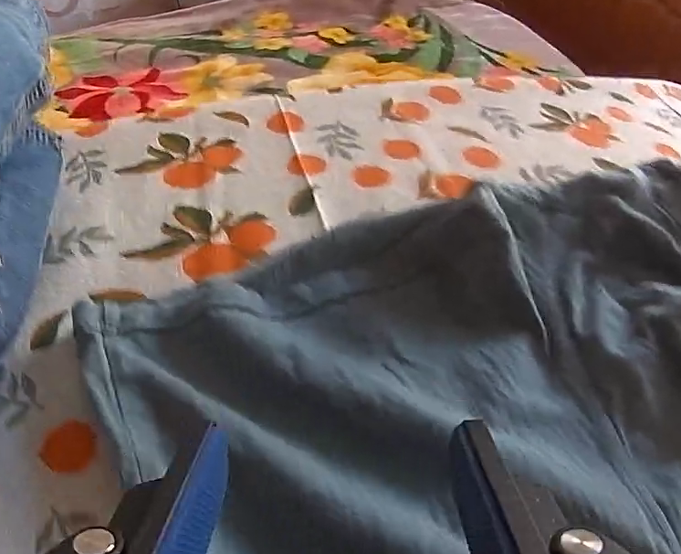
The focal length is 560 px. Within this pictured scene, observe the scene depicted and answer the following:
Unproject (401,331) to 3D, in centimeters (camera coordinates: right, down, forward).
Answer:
(2.2, 2.0, 20.4)

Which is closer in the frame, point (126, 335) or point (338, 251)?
point (126, 335)

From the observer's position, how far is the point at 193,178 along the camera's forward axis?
275 mm

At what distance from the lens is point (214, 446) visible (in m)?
0.109

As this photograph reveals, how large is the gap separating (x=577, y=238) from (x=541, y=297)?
40 mm

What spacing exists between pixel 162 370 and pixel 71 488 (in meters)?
0.050

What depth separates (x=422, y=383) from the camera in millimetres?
185

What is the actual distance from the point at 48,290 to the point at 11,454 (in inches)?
3.07

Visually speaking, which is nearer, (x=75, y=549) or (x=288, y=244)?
(x=75, y=549)

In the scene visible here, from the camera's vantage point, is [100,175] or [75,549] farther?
[100,175]

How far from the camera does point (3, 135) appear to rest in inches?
7.03

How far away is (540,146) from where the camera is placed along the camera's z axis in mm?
318

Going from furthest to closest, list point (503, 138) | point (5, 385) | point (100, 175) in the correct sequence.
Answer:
point (503, 138) > point (100, 175) > point (5, 385)

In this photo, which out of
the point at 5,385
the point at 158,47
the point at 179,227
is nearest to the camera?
the point at 5,385

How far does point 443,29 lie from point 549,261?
3.709ft

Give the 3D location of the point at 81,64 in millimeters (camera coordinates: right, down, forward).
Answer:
(-511, -426, 981)

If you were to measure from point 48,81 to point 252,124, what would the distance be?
0.123 m

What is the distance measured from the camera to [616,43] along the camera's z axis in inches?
58.19

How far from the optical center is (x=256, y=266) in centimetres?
22.4

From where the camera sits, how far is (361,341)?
0.653 ft

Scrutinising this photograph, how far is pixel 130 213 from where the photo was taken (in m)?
0.255

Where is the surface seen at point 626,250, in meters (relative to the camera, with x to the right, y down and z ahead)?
(0.127, -0.013, 0.228)

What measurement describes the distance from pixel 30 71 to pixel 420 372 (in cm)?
19.9
